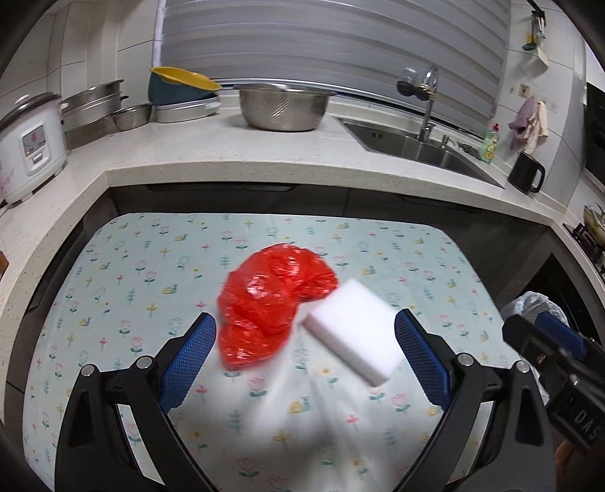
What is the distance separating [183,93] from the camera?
522mm

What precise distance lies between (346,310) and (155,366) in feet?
0.593

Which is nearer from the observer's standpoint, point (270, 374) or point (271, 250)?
point (270, 374)

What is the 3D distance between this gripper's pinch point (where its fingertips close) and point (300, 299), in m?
0.117

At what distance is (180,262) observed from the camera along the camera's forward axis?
0.279 m

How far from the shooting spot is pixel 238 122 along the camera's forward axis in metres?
0.573

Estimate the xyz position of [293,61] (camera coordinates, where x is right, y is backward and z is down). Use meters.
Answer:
(-0.040, -0.703, -0.724)

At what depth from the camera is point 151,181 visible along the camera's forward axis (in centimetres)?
36.0

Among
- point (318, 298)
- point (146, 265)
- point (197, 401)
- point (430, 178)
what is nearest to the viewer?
point (197, 401)

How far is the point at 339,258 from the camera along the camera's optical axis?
0.314 m

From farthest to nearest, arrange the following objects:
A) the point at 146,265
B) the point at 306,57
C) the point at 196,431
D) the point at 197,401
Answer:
the point at 306,57 > the point at 146,265 > the point at 197,401 > the point at 196,431

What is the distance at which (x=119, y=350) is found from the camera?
0.174m

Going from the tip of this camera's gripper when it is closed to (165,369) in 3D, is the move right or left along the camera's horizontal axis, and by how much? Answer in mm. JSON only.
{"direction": "left", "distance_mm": 50}

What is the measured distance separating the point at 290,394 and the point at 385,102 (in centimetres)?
108.4

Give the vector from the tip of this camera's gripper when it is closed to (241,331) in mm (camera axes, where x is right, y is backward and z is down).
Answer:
(-49, -43, 34)

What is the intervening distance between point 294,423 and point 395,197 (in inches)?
17.17

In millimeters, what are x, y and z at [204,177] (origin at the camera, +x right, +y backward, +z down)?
(-175, -373, -121)

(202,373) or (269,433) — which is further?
(202,373)

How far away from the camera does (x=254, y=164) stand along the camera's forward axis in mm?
373

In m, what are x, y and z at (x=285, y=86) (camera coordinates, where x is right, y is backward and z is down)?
(-0.051, -0.561, -0.461)

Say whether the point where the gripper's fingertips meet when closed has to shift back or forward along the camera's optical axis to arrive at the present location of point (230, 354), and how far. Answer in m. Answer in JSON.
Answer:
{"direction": "forward", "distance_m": 0.035}

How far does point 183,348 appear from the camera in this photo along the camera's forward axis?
7.9 centimetres

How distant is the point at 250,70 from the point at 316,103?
0.469 m

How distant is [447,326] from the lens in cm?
24.1

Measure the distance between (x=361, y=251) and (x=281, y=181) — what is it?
18.6 cm

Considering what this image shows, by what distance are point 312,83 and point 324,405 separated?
3.275ft
